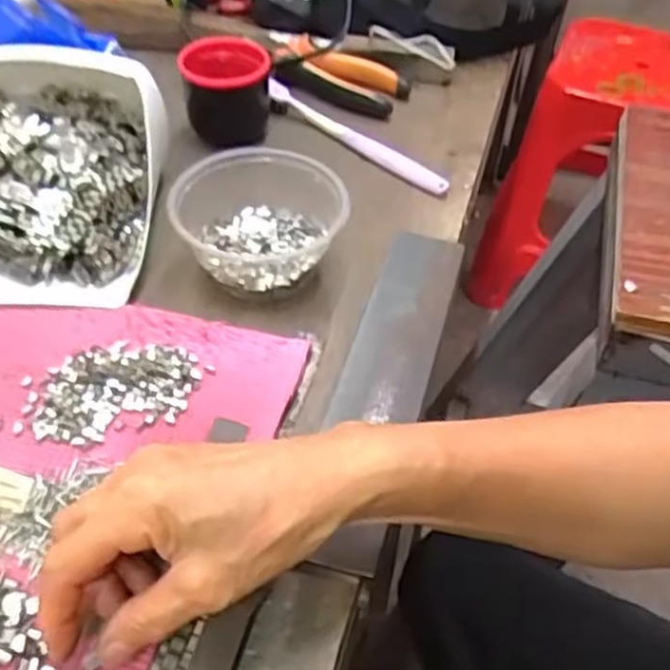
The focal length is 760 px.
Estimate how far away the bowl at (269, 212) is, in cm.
48.4
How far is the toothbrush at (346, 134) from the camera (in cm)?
59.3
